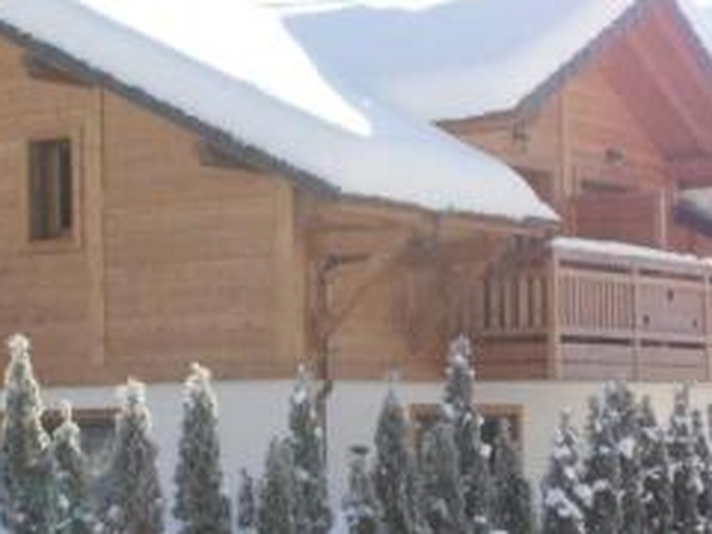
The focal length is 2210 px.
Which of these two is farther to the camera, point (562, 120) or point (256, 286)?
point (562, 120)

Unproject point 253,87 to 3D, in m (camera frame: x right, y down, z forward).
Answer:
(-0.90, -1.58, 19.40)

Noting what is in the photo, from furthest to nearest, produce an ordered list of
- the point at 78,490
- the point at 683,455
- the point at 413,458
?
the point at 683,455 > the point at 413,458 > the point at 78,490

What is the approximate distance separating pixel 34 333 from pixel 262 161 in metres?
3.60

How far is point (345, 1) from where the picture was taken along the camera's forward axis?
91.3 feet

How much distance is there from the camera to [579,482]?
1883cm

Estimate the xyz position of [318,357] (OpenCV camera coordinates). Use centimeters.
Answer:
(-34, 83, 2019)

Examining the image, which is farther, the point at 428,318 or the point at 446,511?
the point at 428,318

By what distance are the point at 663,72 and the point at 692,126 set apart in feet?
3.91

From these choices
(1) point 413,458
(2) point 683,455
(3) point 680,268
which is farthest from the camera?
(3) point 680,268

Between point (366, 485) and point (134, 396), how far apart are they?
2249 mm

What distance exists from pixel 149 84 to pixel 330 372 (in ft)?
10.4

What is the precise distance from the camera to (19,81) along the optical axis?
21533 millimetres

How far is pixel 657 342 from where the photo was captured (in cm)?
2460

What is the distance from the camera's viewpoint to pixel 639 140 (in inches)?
1113

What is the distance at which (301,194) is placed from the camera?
19748 millimetres

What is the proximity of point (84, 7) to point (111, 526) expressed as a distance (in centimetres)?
688

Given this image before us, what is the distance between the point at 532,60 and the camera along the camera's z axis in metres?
23.2

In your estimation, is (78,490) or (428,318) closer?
(78,490)

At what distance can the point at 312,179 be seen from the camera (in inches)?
737

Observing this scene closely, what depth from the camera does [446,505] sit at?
56.4ft

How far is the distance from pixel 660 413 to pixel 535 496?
708cm

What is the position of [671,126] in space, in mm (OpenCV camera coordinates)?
(4025, -1801, 28542)
